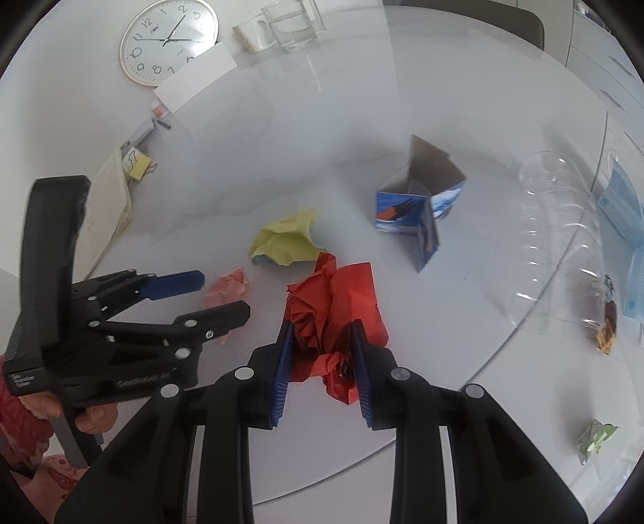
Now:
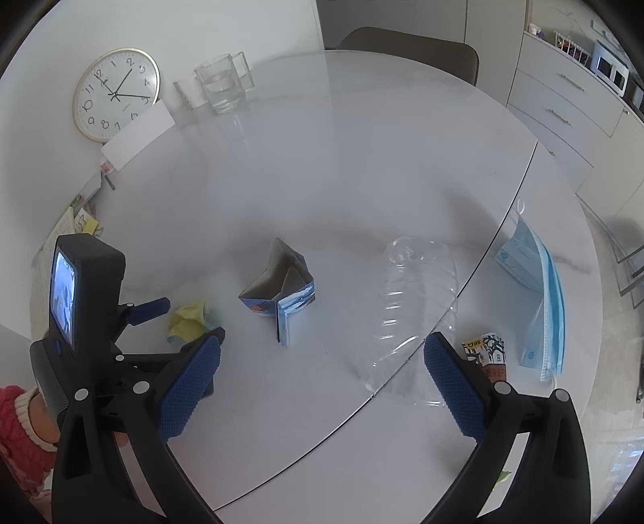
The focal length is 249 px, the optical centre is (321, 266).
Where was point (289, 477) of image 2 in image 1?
hidden
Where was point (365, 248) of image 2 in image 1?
[489, 169]
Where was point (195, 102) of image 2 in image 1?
[259, 45]
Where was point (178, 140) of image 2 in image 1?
[244, 77]
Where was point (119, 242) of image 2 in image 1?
[179, 172]
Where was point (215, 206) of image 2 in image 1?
[305, 124]
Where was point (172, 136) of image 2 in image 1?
[236, 75]
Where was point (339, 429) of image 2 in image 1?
[475, 376]
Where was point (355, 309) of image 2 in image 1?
[490, 231]
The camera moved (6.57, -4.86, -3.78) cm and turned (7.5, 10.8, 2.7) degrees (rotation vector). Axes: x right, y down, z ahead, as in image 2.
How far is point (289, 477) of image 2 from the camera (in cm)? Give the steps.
In image 1: hidden, so can't triangulate
Depth ≈ 15.5 cm
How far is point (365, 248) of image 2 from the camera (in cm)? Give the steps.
In image 1: (489, 169)
Lens distortion: too large to triangulate
Depth ≈ 24.4 cm
